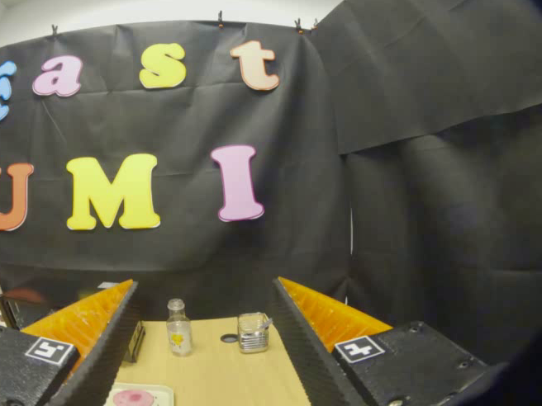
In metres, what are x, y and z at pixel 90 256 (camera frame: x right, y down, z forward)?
(-0.620, 0.234, 0.764)

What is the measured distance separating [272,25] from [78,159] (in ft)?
3.750

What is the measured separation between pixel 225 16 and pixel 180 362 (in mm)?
1580

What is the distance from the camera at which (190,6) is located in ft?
3.072

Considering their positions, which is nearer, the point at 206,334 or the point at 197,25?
the point at 206,334

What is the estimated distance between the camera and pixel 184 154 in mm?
910

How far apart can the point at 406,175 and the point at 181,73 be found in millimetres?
952

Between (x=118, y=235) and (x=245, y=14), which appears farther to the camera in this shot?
(x=245, y=14)

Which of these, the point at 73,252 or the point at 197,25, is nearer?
the point at 73,252

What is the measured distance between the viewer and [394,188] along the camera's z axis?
0.845m

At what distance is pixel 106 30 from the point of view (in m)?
0.767

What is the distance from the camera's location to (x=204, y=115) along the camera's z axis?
93.4cm

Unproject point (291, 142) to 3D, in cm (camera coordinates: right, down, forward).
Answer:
(8.9, -27.1, 104.0)

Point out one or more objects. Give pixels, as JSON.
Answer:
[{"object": "oven", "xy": [21, 307]}]

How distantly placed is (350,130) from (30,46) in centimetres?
149.3

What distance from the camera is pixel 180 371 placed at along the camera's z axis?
1.610 feet

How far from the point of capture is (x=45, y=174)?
2.320ft

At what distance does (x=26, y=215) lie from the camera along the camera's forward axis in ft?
2.181
